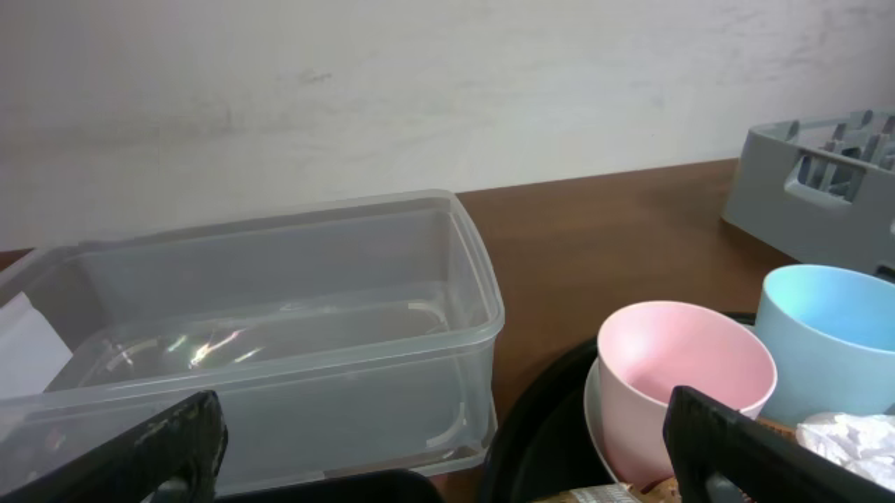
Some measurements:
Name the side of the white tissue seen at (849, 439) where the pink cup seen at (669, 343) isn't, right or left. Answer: right
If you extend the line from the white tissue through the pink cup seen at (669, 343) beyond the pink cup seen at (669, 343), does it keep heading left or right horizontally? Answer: left
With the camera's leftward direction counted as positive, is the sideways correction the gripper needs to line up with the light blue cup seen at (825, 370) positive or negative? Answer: negative
